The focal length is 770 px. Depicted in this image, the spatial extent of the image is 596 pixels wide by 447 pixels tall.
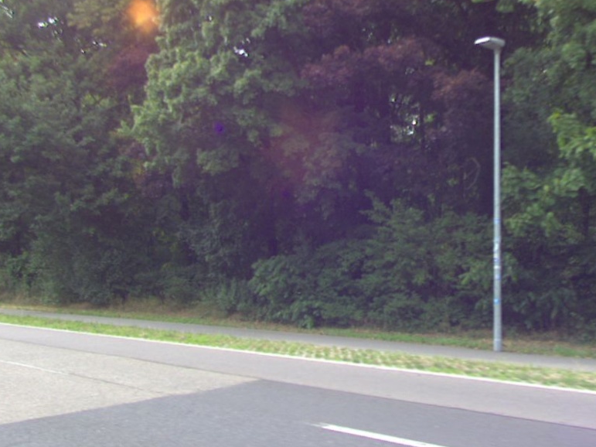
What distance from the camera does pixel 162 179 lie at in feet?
79.0

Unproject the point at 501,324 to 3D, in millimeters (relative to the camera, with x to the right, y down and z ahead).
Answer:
(4410, 2125, 16350)

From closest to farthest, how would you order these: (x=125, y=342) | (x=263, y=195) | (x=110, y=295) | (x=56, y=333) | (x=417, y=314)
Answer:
(x=125, y=342) < (x=56, y=333) < (x=417, y=314) < (x=263, y=195) < (x=110, y=295)

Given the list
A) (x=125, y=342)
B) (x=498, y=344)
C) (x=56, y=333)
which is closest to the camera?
(x=498, y=344)

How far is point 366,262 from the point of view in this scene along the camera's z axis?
19.0 meters

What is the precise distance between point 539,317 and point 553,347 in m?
1.60

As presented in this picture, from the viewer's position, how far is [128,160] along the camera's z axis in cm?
2616

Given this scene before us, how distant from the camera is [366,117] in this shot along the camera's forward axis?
19484 millimetres

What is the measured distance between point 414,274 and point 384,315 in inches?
48.8

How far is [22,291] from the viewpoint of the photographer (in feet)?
106

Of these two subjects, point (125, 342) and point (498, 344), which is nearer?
point (498, 344)

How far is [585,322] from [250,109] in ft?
28.0

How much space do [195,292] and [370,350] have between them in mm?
11579

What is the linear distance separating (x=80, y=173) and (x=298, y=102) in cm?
931

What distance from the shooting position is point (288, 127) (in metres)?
18.1

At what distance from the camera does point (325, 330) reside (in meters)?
18.9

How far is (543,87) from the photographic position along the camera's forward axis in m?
13.6

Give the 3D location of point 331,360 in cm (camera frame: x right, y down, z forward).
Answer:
(50, 195, 1121)

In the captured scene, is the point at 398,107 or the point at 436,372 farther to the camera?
the point at 398,107

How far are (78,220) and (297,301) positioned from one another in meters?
11.8

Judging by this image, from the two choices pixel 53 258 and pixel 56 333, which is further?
pixel 53 258

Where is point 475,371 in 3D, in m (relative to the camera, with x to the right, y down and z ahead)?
(2.27, 1.83, 9.62)

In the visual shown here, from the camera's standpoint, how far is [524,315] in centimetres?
1532
